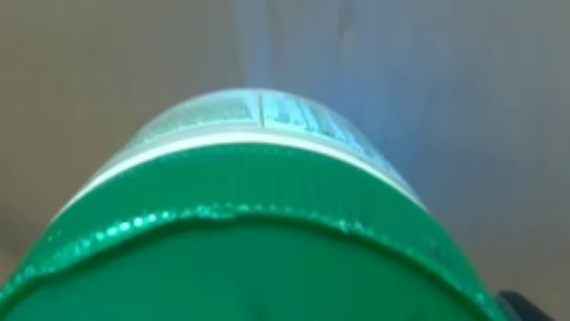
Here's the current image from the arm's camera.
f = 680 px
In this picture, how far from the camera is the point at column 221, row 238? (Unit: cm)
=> 7.3 cm
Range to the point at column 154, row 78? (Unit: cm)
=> 29.4 cm
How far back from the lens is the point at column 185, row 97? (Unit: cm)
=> 29.4 cm
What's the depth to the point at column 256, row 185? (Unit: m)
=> 0.079 m
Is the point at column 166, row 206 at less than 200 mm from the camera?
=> yes
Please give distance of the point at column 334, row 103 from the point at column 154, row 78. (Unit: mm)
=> 83 mm
